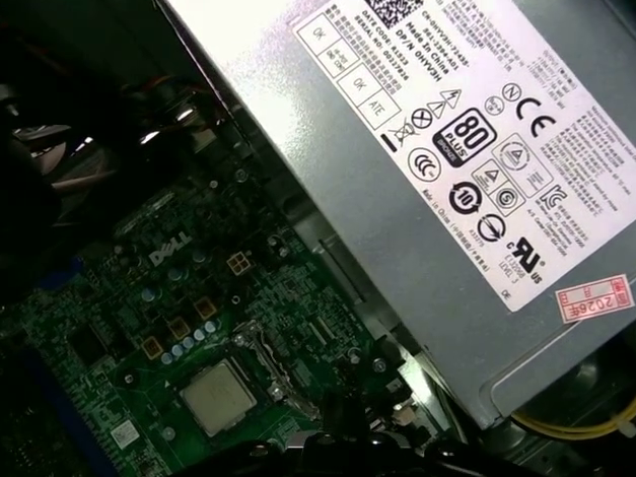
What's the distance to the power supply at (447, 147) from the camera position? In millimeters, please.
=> 86
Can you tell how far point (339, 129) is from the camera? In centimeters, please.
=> 8.7
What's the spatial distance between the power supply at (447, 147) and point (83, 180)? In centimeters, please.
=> 14.1
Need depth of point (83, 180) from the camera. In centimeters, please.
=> 15.8
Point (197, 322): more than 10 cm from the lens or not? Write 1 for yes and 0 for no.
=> 1
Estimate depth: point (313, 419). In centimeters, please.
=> 22.0
